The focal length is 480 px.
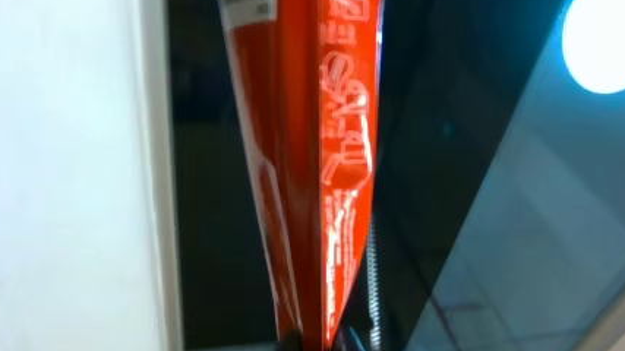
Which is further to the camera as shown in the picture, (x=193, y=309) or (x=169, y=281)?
(x=193, y=309)

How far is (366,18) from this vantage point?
87 mm

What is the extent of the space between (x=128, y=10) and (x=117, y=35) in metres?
0.023

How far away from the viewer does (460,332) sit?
1272mm

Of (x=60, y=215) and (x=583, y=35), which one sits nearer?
(x=60, y=215)

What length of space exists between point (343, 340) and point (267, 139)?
3.8cm

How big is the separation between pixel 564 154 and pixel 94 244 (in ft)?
2.808

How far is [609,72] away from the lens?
0.840 m

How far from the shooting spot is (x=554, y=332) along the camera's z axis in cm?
104.8

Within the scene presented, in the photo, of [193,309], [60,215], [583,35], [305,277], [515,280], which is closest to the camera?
[305,277]

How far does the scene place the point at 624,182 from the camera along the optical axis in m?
0.859

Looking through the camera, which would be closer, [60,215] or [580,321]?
[60,215]

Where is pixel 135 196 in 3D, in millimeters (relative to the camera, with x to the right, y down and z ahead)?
(-187, 23, 501)

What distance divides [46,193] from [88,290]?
0.505ft

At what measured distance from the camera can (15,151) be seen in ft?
1.441

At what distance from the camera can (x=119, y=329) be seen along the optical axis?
0.628 meters

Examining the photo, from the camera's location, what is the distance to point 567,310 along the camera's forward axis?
39.77 inches

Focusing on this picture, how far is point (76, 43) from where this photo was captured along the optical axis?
15.52 inches

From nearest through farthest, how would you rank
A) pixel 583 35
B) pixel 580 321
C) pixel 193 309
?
pixel 193 309 < pixel 583 35 < pixel 580 321

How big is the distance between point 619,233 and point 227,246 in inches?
29.01

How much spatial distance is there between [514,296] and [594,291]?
18.7 cm

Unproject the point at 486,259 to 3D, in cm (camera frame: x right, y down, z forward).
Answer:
(42.5, 20.6, 115.1)

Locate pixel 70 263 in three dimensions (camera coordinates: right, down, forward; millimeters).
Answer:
(-277, 102, 538)
